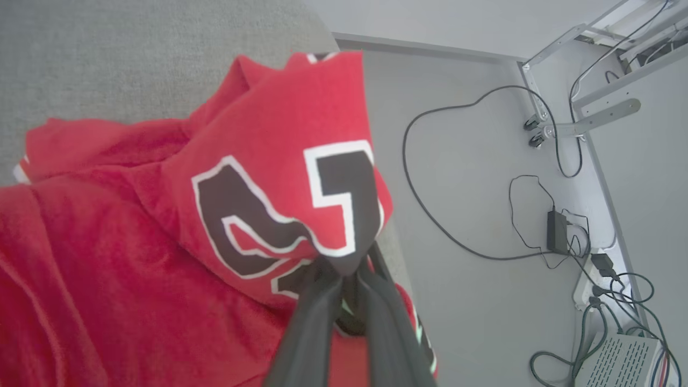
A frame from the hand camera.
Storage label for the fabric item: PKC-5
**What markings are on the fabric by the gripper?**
It has bold dark shapes outlined in white, like large letters or numbers.

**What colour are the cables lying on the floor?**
Black

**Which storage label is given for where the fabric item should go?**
The fabric item should go to PKC-5.

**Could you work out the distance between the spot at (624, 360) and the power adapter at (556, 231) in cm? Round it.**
about 35 cm

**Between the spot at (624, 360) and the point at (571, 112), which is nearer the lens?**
the spot at (624, 360)

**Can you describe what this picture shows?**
A gripper is at a crumpled red piece of fabric on a grey surface, with cables and electrical equipment on the floor to the right.

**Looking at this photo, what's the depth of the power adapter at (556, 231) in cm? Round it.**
about 76 cm

